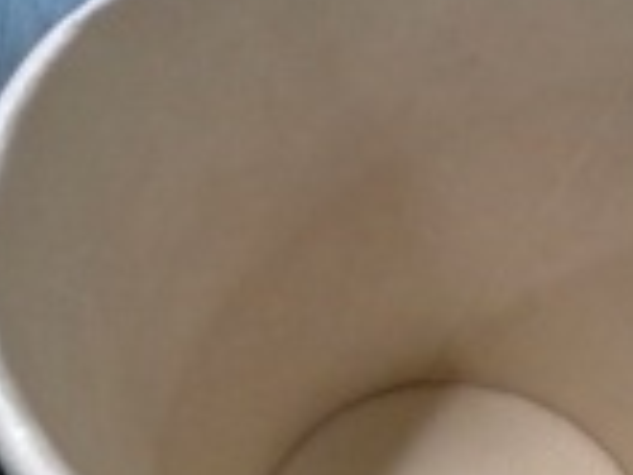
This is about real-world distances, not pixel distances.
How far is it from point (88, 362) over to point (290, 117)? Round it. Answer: approx. 4 centimetres
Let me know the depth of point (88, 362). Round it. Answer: approx. 9 centimetres
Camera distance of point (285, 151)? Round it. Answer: approx. 12 centimetres
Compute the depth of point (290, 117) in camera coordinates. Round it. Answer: approx. 11 centimetres
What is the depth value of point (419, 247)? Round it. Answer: approx. 14 centimetres
